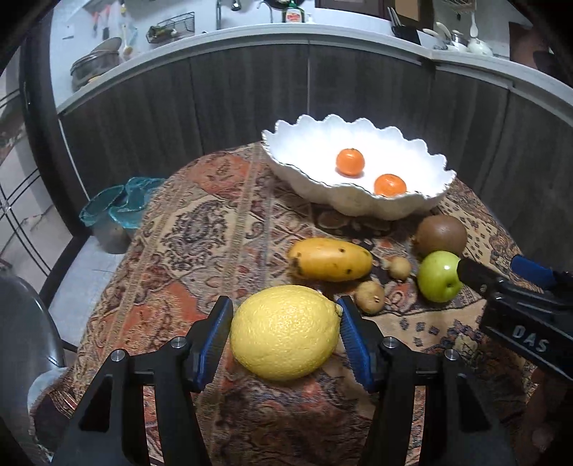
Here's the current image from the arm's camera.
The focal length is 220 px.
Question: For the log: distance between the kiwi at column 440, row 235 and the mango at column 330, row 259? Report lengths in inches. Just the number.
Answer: 4.8

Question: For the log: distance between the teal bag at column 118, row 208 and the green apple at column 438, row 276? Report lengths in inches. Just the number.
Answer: 40.3

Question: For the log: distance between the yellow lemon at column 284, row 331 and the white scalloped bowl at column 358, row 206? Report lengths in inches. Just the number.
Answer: 6.1

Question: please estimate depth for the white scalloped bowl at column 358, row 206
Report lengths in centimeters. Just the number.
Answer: 20.5

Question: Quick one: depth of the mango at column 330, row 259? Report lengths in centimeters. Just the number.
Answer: 16.5

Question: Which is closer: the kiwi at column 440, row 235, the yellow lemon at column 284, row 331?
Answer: yellow lemon

